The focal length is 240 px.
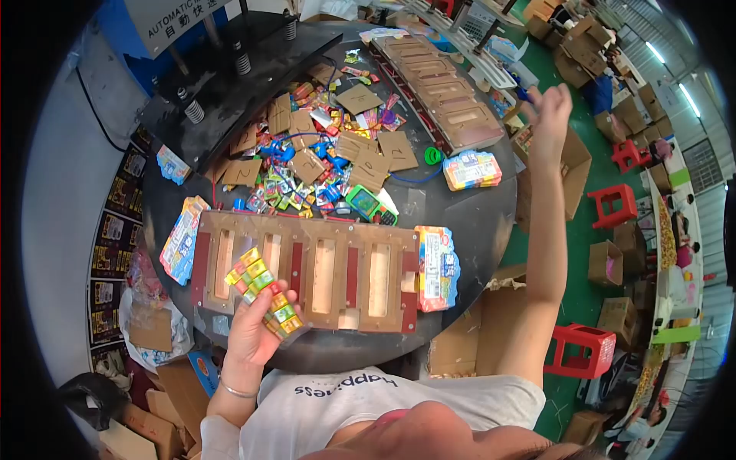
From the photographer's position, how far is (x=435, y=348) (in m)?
0.883

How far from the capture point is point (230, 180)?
41.8cm

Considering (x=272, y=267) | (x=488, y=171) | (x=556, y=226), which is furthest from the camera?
(x=488, y=171)

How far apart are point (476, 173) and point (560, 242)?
0.273m

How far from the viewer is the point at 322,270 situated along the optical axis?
396 mm

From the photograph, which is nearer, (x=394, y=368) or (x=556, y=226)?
(x=556, y=226)

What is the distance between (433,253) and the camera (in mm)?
442

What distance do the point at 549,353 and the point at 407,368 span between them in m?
1.401

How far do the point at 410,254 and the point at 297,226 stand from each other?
7.89 inches

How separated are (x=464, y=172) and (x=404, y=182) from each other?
0.137m

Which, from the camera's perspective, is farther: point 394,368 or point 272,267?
point 394,368

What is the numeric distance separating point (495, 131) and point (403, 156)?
256 millimetres

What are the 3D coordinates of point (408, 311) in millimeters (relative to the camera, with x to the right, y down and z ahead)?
(41, 136, 389)

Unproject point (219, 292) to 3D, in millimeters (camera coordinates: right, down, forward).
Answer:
(-299, 110, 339)

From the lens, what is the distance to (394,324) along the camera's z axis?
379mm

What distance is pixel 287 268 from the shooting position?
367 mm

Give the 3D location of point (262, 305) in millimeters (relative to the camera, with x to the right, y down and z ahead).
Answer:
(-154, 93, 257)

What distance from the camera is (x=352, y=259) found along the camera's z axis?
0.390 metres

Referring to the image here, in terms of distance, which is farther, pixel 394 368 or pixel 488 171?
pixel 394 368

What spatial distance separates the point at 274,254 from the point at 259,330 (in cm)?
16.0

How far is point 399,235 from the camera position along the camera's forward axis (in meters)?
0.411

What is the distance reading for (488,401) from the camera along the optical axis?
20.1 cm

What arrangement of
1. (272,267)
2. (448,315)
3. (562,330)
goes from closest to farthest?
(272,267) → (448,315) → (562,330)
